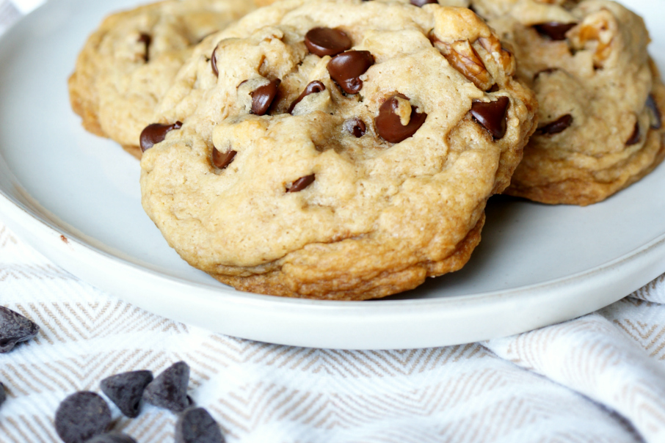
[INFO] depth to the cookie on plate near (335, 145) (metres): 0.395
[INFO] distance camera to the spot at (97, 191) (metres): 0.421
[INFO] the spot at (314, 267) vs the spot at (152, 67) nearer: spot at (314, 267)
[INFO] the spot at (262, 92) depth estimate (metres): 0.398
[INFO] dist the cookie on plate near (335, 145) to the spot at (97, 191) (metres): 0.068
